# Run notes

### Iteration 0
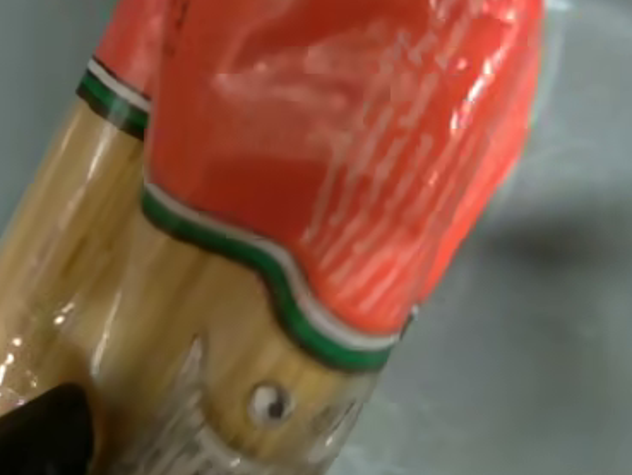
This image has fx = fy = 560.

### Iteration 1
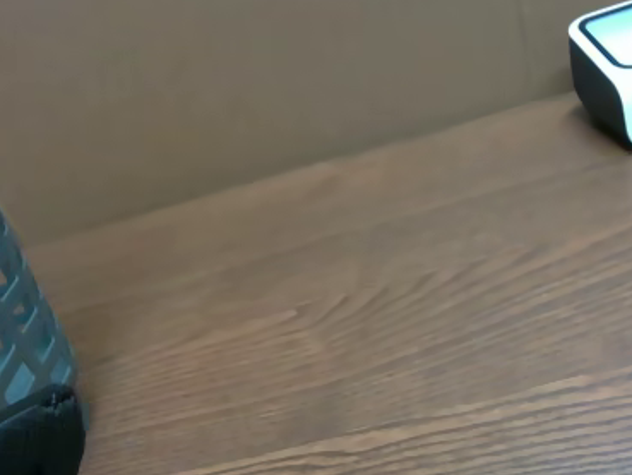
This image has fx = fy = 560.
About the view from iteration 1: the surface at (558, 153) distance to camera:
18.8 inches.
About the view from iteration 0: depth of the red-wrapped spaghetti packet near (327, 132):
3.0 inches.
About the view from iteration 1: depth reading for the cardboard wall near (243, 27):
22.5 inches.
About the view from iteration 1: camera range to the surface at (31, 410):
3.3 inches.
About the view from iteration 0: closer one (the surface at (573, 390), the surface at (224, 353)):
The surface at (224, 353).
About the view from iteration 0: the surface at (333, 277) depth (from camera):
3.2 inches.
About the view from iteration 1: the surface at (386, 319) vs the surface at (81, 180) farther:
The surface at (81, 180).
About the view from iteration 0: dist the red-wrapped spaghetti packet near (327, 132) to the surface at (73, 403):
2.3 inches.
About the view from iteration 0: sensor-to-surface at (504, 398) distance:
4.8 inches.
